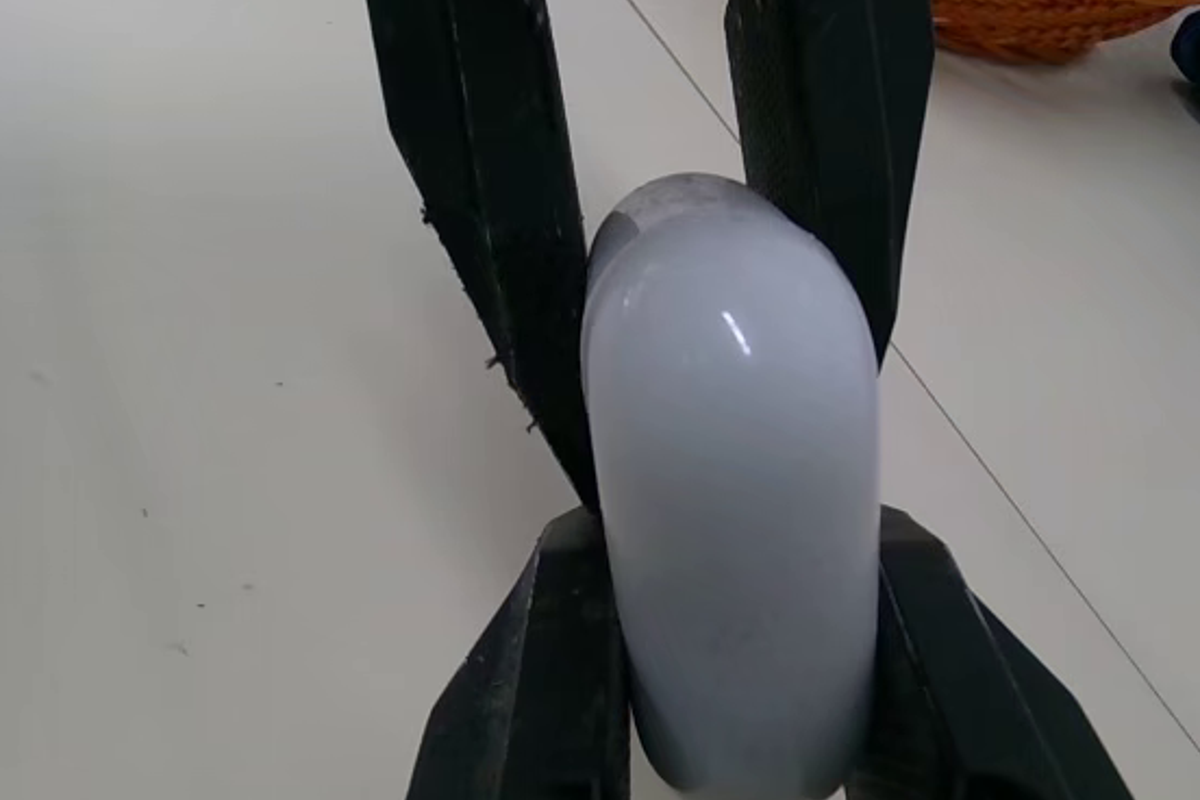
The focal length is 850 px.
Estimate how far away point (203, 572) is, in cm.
17.8
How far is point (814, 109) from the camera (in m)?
0.07
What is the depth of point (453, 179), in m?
0.07
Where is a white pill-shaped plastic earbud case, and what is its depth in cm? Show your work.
Location: (727, 348)
Edges: (601, 499), (877, 494)
Apparent size = sqrt((877 - 601)^2 + (499 - 494)^2) = 276 px
True size ≈ 2.1 cm
Depth = focal length * true size / apparent size = 850 * 2.1 / 276 = 6.5 cm
